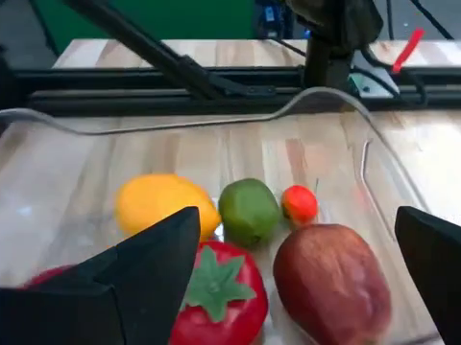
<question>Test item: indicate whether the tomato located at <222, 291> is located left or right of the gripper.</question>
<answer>Left, that's it.</answer>
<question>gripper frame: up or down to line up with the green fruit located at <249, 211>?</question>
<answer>It's down in the gripper's frame.</answer>
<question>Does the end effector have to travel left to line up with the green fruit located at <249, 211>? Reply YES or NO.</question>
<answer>YES</answer>
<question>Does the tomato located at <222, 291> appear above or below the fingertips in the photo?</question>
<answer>The tomato located at <222, 291> appears below the fingertips in the photo.</answer>
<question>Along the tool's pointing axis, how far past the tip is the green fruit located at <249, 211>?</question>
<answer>It's 0.105 m.</answer>
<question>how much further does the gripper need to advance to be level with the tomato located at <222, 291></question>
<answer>I'd say 0.034 m.</answer>
